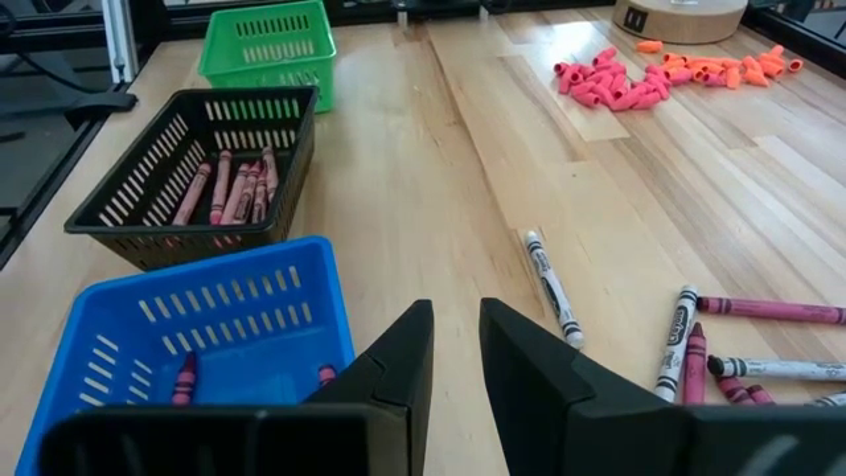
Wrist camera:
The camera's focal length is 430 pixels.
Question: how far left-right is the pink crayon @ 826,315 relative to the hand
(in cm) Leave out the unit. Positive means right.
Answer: 20.9

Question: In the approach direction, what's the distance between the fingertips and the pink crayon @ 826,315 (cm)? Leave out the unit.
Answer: 10.7

